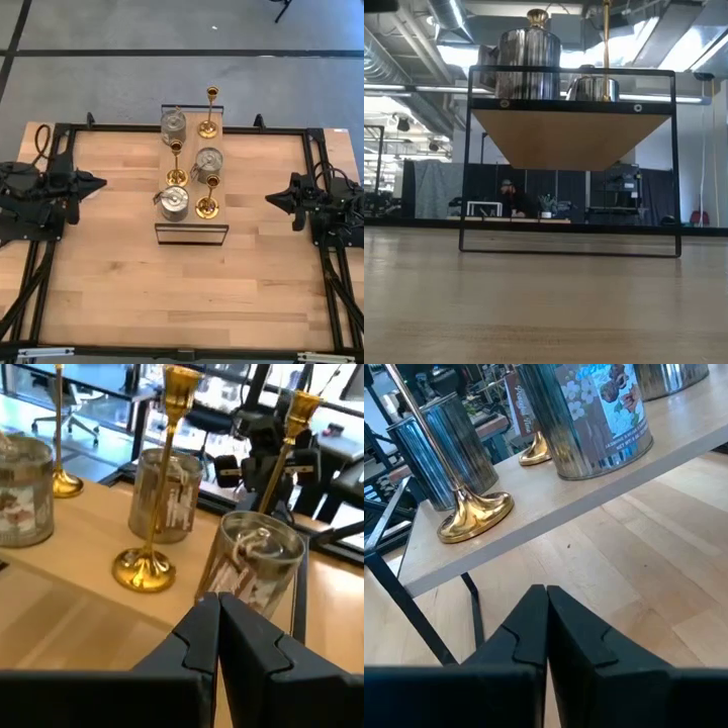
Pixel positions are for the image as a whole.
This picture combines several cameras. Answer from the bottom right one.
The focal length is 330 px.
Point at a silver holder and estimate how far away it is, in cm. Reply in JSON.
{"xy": [606, 415], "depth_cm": 21.1}
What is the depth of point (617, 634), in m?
0.072
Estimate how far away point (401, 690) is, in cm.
3.4
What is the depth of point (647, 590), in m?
0.325
